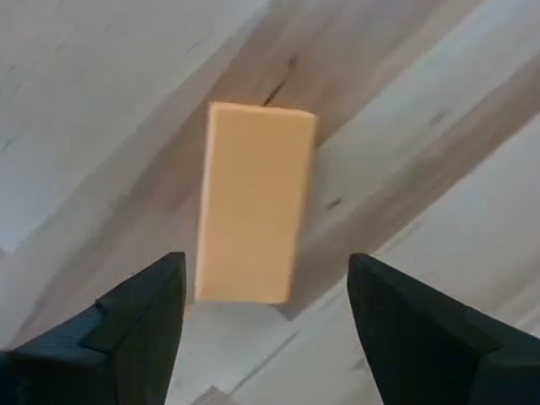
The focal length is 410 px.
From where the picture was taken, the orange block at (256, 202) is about 119 millimetres away.
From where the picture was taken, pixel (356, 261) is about 105 millimetres away.
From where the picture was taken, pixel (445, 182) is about 144 millimetres away.
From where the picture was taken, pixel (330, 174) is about 135 millimetres away.
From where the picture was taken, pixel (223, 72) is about 118 millimetres away.
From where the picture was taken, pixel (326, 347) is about 158 millimetres away.
